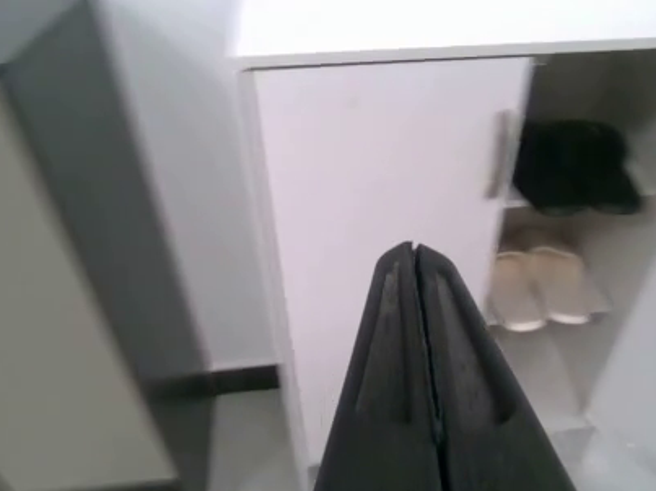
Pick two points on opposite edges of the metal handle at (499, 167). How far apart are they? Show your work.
Real size ≈ 8.5 cm
Edge pixels: (496, 198), (507, 111)
Size in pixels = √((507 − 496)² + (198 − 111)²) = 88 px
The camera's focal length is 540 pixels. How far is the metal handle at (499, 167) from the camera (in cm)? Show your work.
Depth = focal length × real size ÷ size in pixels = 540 × 8.5 ÷ 88 = 52.2 cm
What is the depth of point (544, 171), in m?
0.651
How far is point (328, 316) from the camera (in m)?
0.609
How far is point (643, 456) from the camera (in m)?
0.799
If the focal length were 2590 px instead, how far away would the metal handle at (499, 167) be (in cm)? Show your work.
Depth = focal length × real size ÷ size in pixels = 2590 × 8.5 ÷ 88 = 250.2 cm
